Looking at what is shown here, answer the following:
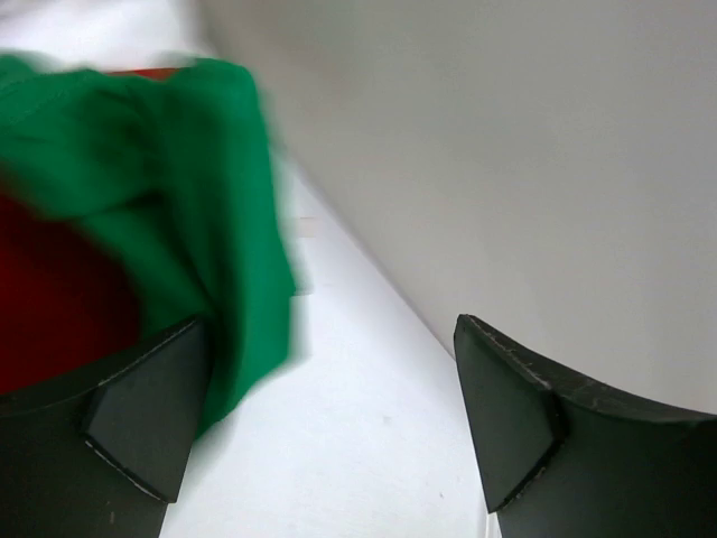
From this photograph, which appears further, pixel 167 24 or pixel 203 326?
pixel 167 24

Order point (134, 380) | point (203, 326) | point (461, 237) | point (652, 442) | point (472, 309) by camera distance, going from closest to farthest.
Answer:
point (652, 442)
point (134, 380)
point (203, 326)
point (461, 237)
point (472, 309)

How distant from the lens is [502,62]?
1.138 ft

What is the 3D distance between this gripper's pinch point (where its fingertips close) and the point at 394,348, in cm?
45.3

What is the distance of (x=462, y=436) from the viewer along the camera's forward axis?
75.2 centimetres

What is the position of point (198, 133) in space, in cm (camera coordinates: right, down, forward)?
(-4.6, -4.3, 13.5)

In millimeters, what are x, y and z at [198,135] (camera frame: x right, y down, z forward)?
(-46, -42, 135)

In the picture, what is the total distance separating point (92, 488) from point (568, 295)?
0.597 m

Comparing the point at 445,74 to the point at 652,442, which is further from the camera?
the point at 445,74

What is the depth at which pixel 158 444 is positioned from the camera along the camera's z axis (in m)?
0.106

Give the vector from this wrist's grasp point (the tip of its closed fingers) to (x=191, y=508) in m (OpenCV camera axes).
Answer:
(-0.108, 0.150, 0.160)

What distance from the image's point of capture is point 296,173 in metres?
0.460

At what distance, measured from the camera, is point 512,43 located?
33.4 centimetres

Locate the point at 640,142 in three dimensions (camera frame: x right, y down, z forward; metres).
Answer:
(0.255, -0.114, 0.382)

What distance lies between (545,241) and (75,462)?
1.663ft

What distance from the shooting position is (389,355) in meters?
0.576

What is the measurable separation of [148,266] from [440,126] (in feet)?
1.073

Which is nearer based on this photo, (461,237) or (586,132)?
(586,132)

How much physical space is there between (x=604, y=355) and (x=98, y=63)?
2.450ft

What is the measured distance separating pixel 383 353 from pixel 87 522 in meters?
0.497

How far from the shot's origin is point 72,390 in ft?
0.264

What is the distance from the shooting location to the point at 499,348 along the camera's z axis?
0.355ft

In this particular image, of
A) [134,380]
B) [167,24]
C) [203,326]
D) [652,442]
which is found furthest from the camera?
[167,24]

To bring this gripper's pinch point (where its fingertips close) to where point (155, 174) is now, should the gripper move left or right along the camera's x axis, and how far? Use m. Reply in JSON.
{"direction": "left", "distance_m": 0.060}

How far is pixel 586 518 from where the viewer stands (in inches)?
2.79

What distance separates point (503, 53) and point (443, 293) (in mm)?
335

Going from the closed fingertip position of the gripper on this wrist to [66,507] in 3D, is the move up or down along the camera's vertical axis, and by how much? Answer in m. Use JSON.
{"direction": "down", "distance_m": 0.023}
